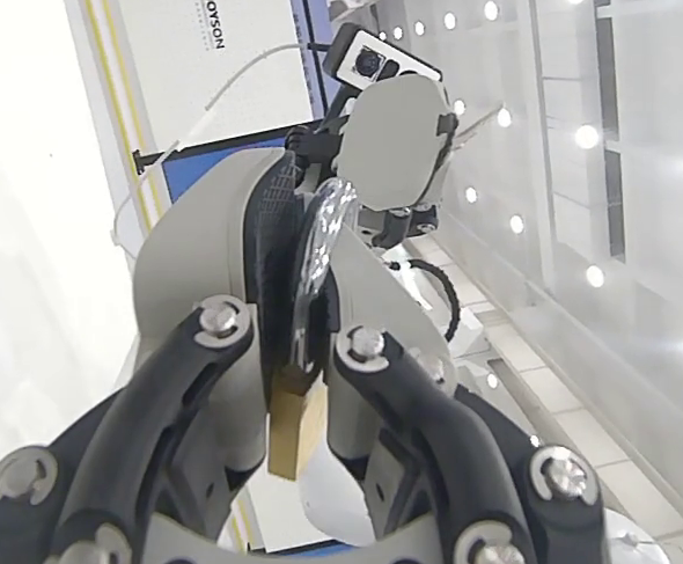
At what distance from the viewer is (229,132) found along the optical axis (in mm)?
3139

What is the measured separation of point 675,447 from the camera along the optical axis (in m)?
8.68

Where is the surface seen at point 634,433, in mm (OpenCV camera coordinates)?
(4646, 2388, 9316)

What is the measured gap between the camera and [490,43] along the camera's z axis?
370.44 inches

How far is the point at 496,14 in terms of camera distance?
29.751ft

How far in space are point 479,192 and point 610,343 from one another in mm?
3555

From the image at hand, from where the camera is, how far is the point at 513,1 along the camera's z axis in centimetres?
866.5

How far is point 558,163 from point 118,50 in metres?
8.03

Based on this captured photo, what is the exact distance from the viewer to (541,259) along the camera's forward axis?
10.18 m

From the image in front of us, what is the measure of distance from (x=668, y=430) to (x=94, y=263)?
9.82m

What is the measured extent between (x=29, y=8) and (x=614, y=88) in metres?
9.29

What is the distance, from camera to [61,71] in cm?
58.7

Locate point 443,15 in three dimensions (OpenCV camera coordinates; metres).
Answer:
(1.967, -5.018, 10.021)

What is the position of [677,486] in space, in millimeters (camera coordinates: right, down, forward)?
(5028, 3056, 8844)

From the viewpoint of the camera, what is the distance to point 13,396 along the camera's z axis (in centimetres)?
42.2

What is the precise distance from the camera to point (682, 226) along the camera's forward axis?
8.02 meters

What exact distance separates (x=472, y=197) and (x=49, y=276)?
11265mm

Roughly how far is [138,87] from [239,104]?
58.4cm
